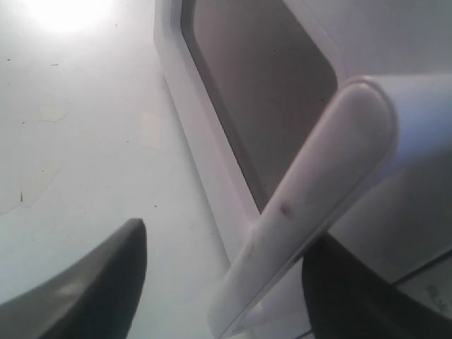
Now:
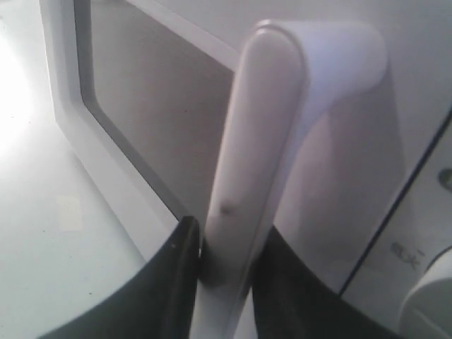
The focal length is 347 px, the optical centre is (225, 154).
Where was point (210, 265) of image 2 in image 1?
moved
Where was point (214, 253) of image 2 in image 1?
moved
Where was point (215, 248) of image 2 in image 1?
moved
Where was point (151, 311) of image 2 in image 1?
on the gripper
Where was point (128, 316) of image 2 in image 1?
on the gripper
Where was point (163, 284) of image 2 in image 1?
on the gripper
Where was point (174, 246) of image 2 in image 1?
on the gripper
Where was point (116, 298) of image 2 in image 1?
on the gripper
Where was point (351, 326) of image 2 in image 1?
on the gripper
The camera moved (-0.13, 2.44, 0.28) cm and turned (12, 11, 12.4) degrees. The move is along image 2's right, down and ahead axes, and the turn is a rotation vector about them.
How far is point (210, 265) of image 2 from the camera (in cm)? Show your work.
In image 1: it moved, so can't triangulate
Estimated depth ≈ 10.3 cm
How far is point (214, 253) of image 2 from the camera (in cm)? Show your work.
In image 1: it moved, so can't triangulate
Estimated depth ≈ 10.0 cm
